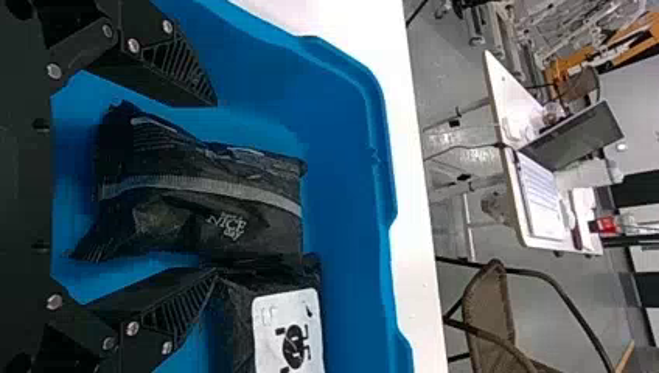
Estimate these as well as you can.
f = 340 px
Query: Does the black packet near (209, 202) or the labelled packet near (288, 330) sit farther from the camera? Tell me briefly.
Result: I think the labelled packet.
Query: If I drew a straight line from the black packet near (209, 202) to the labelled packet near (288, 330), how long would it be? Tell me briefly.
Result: Estimated: 3.7 inches.
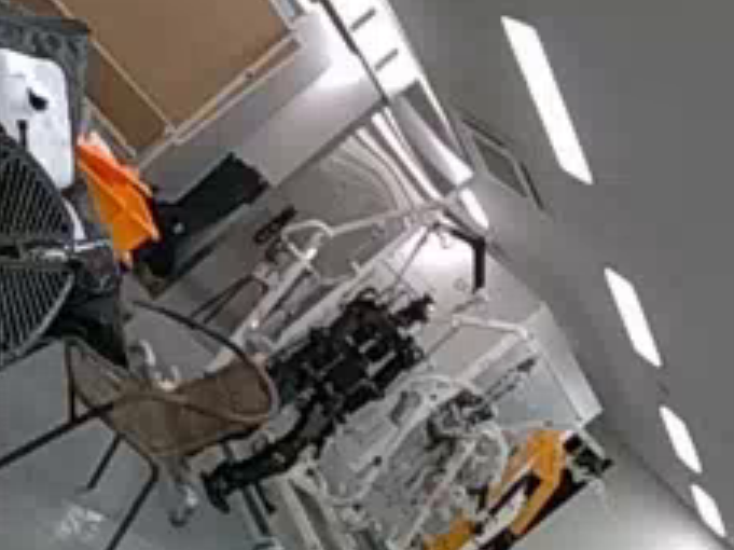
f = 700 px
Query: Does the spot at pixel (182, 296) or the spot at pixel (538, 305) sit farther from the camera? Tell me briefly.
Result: I think the spot at pixel (538, 305).
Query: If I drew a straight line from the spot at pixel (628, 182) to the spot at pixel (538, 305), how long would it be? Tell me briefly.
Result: Estimated: 119.2 inches.
